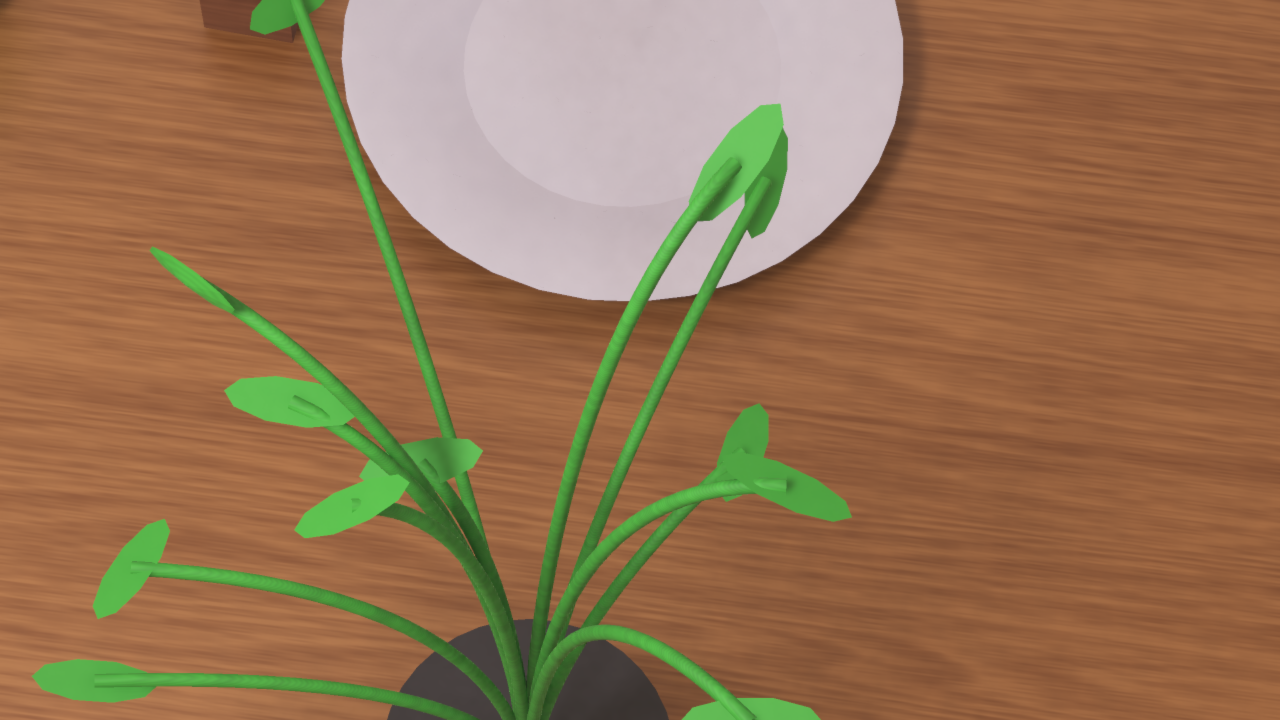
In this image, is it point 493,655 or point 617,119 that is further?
point 617,119

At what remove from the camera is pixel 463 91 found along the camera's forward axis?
47.46 inches

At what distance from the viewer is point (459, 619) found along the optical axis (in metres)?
1.125

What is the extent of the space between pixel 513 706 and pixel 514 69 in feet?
1.029

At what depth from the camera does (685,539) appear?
1140 millimetres

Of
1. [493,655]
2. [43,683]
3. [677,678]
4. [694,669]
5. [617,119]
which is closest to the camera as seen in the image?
[694,669]

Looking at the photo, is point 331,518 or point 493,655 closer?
point 331,518

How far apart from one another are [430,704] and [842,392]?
252mm

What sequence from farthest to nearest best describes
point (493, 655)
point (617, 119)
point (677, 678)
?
point (617, 119)
point (677, 678)
point (493, 655)

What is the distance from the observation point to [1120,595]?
3.726 ft

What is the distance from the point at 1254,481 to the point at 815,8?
237 millimetres

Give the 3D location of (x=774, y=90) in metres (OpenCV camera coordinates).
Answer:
(0.049, -0.099, 1.210)

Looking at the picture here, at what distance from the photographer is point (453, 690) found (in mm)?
1028

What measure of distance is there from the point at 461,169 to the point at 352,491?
371 mm

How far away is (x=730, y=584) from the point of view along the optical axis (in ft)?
3.718

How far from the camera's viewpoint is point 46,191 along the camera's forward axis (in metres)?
1.188

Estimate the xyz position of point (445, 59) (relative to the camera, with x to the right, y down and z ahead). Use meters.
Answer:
(-0.071, -0.110, 1.208)

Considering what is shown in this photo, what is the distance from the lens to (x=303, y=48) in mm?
1216

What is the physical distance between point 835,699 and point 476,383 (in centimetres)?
16.9

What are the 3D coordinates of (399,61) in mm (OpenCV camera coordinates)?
(-87, -108, 1201)

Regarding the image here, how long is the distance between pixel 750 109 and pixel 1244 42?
18.8 cm

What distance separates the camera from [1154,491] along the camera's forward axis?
115.2cm

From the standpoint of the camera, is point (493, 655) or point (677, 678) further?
point (677, 678)
